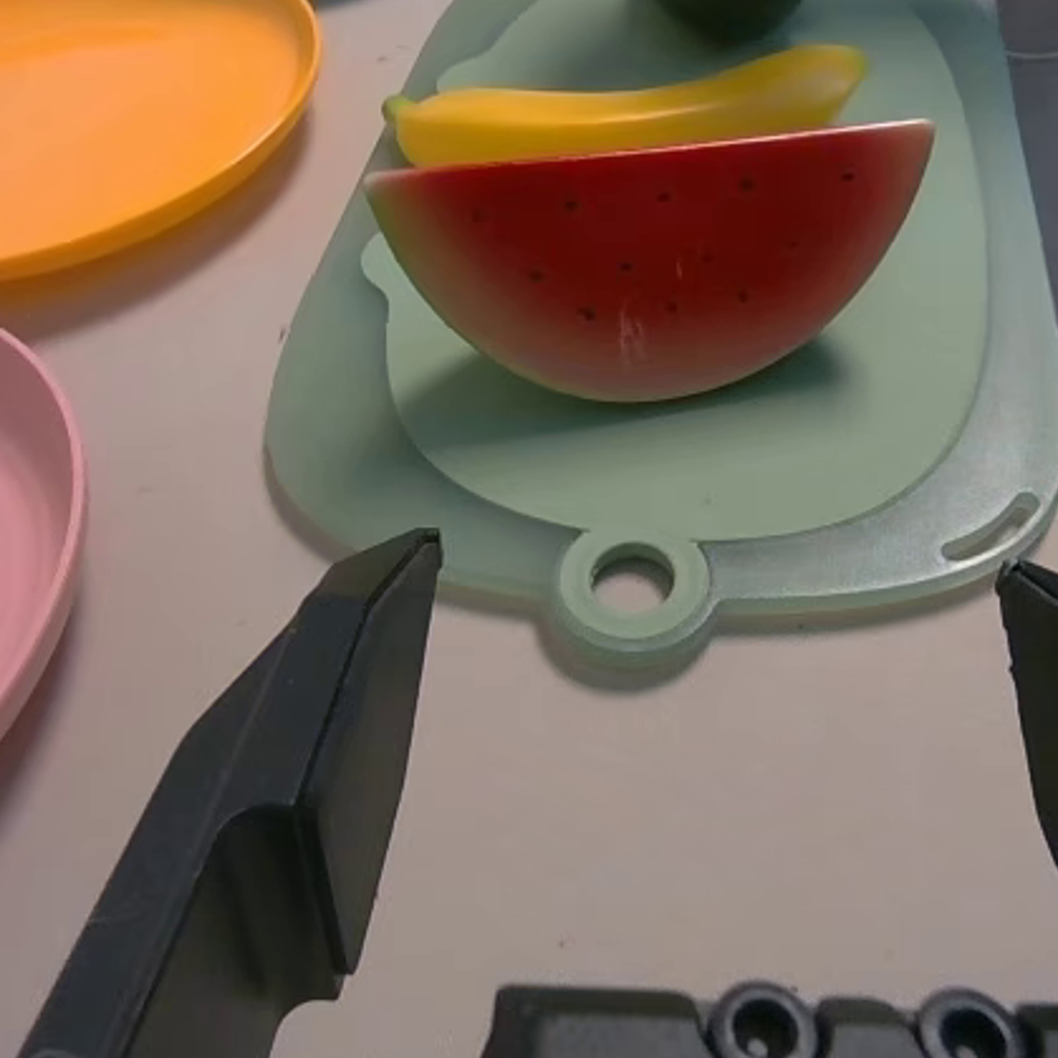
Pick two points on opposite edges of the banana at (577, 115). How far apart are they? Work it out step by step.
Actual size ≈ 14.6 cm
Edges: (398, 138), (859, 80)
Apparent size = √((859 - 398)² + (138 - 80)²) = 465 px
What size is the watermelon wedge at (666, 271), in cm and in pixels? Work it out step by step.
Actual size ≈ 10.8 cm
Edges: (425, 295), (885, 250)
Apparent size = √((885 - 425)² + (295 - 250)²) = 462 px
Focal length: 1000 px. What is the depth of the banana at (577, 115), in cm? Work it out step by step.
Distance = focal length × actual size / apparent size = 1000 × 14.6 / 465 = 31.4 cm
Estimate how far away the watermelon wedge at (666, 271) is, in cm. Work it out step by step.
Distance = focal length × actual size / apparent size = 1000 × 10.8 / 462 = 23.4 cm
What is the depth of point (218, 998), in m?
0.07
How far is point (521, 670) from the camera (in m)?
0.21
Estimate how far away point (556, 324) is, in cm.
22.7
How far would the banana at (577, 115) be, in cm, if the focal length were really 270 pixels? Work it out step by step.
Distance = focal length × actual size / apparent size = 270 × 14.6 / 465 = 8.5 cm
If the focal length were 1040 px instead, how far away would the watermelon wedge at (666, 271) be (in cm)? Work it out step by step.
Distance = focal length × actual size / apparent size = 1040 × 10.8 / 462 = 24.3 cm
